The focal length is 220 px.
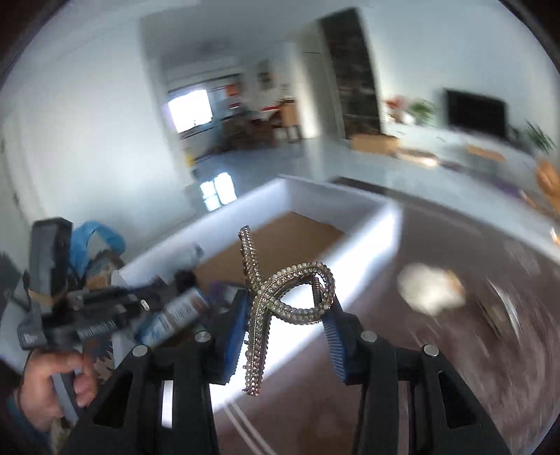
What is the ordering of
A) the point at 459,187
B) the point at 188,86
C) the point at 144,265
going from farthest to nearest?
the point at 188,86 > the point at 459,187 > the point at 144,265

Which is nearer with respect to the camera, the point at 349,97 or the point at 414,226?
the point at 414,226

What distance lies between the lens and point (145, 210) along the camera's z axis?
156.5 centimetres

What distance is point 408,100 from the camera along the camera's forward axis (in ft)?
6.663

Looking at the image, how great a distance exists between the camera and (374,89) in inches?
88.81

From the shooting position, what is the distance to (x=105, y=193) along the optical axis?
1.278 m

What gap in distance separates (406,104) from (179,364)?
319.5cm

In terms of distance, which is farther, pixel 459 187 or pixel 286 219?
pixel 459 187

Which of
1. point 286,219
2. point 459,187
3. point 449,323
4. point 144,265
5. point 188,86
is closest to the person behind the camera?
point 449,323

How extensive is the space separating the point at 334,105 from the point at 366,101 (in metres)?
0.966

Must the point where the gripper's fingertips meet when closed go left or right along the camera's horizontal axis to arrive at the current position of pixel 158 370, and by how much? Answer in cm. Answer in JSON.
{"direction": "left", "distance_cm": 4.7}

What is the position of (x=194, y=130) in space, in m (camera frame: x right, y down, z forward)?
(-1.827, -2.330, 3.919)

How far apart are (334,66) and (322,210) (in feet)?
11.110

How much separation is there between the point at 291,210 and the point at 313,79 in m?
3.996

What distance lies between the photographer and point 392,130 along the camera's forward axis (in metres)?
2.323

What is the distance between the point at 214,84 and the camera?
3.749 metres

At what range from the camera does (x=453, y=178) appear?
5.440 feet

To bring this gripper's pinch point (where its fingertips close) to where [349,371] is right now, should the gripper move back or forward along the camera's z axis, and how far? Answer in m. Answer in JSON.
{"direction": "back", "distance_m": 0.064}

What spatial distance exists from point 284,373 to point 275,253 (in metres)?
0.231

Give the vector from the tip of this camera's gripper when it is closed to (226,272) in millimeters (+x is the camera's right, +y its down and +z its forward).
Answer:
(-102, 24, 265)

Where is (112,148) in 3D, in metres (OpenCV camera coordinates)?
(-1.316, -0.712, 1.202)

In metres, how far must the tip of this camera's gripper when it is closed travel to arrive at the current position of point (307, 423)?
0.157

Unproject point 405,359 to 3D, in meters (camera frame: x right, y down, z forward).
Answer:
(0.048, 0.046, 0.065)

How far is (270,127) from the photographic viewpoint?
3.769 metres

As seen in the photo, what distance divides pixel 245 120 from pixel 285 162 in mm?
1865

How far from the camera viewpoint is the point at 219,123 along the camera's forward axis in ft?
13.800

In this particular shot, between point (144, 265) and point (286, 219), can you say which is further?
point (286, 219)
